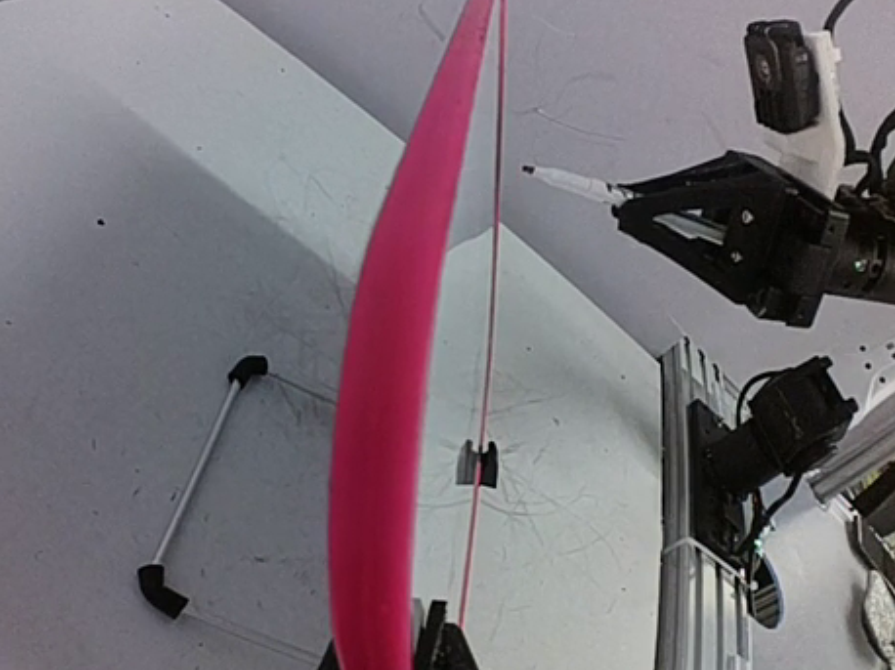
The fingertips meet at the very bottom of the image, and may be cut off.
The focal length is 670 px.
Are my finger tips less than 600 mm off from the white marker at (598, 190)? Write 1 for yes and 0 for no. 1
